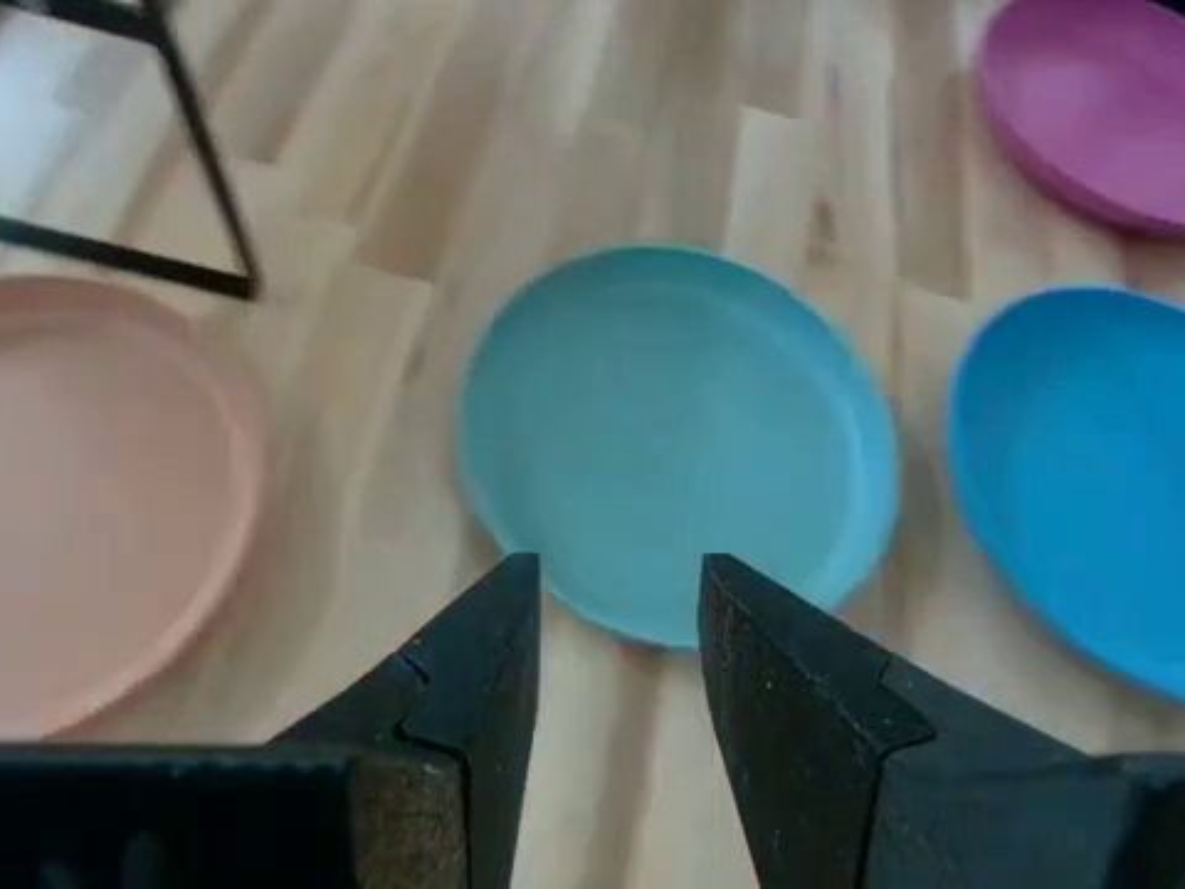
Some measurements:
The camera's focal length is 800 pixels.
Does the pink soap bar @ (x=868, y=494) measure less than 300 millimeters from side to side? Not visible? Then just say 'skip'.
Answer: skip
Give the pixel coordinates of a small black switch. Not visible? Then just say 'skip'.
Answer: skip
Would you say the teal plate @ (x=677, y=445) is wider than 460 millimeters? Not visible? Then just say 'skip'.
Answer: no
